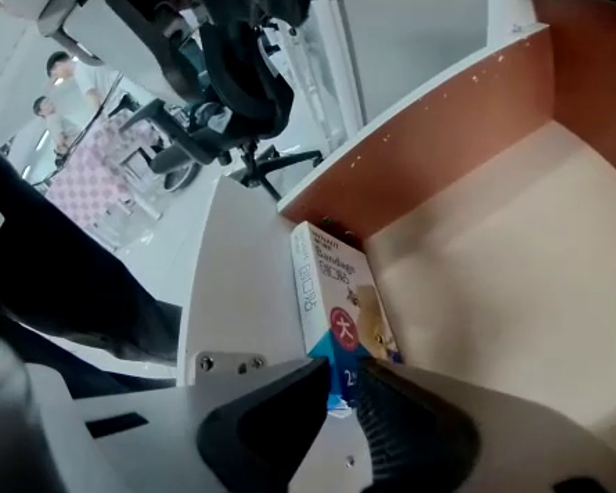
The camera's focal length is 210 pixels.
### I'm wondering how far the spot at (x=514, y=272) is from the small box at (x=338, y=297). (in meters) Answer in JSON.
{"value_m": 0.123}

### I'd like to know which is nearer the camera: the spot at (x=468, y=338) or the spot at (x=512, y=334). Answer in JSON.
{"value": "spot at (x=512, y=334)"}

### Which is closer: the spot at (x=403, y=283), the spot at (x=514, y=272)? Answer in JSON.
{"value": "spot at (x=514, y=272)"}

### The spot at (x=445, y=92) closer than the spot at (x=402, y=344)? Answer in JSON.
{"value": true}

